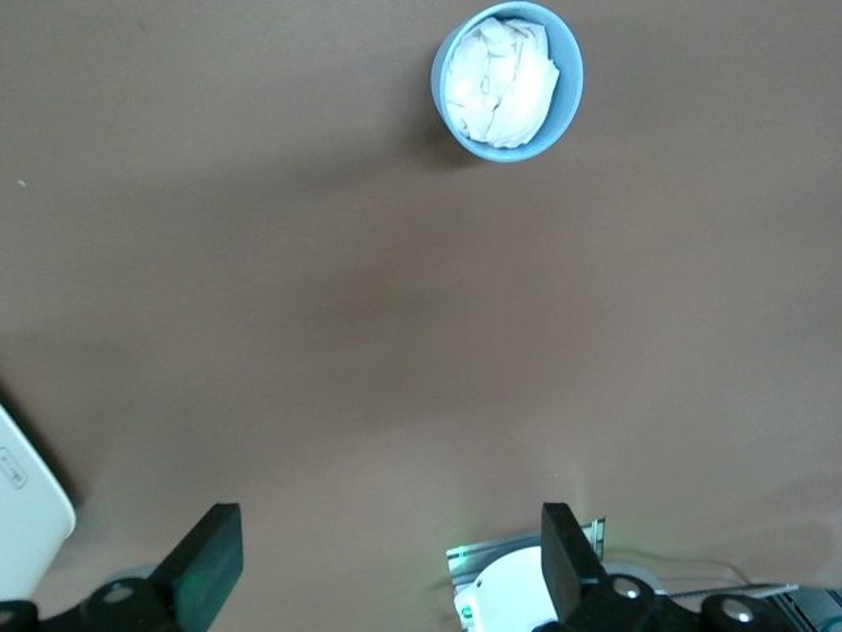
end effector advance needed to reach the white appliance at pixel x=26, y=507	0.24 metres
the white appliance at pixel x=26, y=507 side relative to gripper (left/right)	Left
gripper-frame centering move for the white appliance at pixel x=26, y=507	Left by 0.32 metres and down by 0.11 metres
